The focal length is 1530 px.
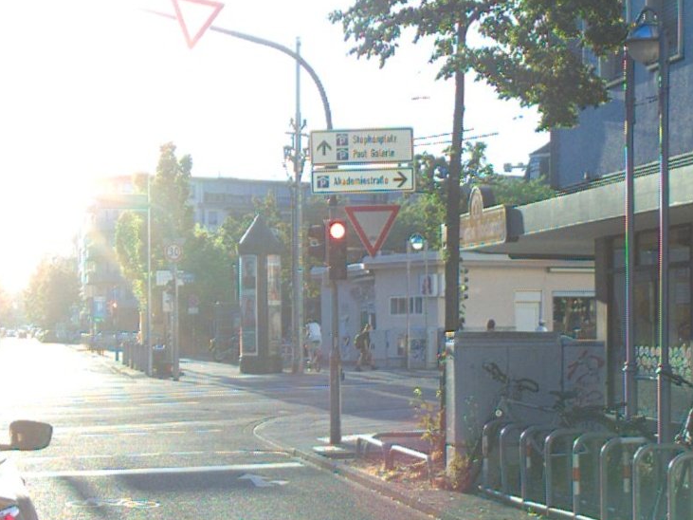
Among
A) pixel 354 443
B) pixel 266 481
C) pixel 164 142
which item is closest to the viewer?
pixel 266 481

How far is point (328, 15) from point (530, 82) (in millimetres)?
2229

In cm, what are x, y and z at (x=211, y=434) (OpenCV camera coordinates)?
(-214, 263, 2418)

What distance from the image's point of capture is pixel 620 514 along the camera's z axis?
12.7 metres

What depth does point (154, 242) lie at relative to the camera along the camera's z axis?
5949 cm

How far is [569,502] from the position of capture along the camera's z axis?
13.6 meters

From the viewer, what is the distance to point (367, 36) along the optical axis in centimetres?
1615

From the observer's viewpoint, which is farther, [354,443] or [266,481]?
[354,443]

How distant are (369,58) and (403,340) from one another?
1497 inches

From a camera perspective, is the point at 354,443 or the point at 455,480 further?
the point at 354,443

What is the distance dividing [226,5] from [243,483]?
7.85 m

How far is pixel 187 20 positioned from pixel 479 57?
6566 mm

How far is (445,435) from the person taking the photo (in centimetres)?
1694

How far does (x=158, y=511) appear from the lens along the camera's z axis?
13.5 metres

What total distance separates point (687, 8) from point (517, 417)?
876 centimetres

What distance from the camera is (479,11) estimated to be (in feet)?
55.2

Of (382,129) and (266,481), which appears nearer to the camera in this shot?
(266,481)

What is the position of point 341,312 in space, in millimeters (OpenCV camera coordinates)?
(-229, 2240, 68832)

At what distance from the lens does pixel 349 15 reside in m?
16.3

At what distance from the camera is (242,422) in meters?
27.0

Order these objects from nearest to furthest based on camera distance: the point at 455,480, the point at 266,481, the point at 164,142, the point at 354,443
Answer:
the point at 455,480 → the point at 266,481 → the point at 354,443 → the point at 164,142

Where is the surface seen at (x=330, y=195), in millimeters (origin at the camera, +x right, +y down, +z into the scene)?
(-232, -892, 22241)

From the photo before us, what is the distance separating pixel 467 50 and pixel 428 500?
15.3ft
